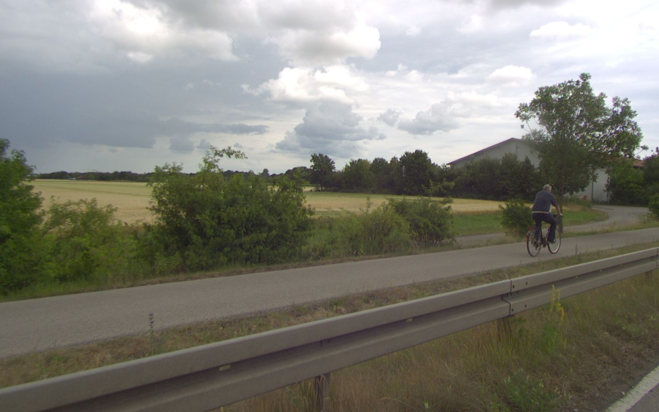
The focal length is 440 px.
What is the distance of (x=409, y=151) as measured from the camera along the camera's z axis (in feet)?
245

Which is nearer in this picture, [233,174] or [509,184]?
[233,174]

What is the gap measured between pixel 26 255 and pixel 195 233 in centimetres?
303

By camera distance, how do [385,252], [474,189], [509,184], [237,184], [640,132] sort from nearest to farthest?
[237,184] → [385,252] → [640,132] → [509,184] → [474,189]

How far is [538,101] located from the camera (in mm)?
18654

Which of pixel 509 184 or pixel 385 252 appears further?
pixel 509 184

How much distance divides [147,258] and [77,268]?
1.82 meters

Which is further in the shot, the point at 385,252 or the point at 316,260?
the point at 385,252

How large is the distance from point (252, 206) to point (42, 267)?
382 centimetres

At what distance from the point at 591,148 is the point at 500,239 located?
259 inches

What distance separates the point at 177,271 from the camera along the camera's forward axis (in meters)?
8.82

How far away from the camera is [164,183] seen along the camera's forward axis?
31.3ft

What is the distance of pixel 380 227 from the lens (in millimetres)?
12622

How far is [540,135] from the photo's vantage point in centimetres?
1902

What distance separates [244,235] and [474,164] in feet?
200

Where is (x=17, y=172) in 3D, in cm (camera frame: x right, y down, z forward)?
(-514, -53, 762)

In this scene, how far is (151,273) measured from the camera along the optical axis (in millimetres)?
8705

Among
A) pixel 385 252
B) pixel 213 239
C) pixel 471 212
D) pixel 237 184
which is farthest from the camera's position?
pixel 471 212

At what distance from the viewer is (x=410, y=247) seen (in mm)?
11755

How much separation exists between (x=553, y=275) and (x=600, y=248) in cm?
484

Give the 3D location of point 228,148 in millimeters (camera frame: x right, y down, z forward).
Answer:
(-2111, -1151, 9377)

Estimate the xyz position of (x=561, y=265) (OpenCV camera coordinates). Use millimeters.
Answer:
(5199, 1288, 9594)

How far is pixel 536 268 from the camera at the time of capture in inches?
356
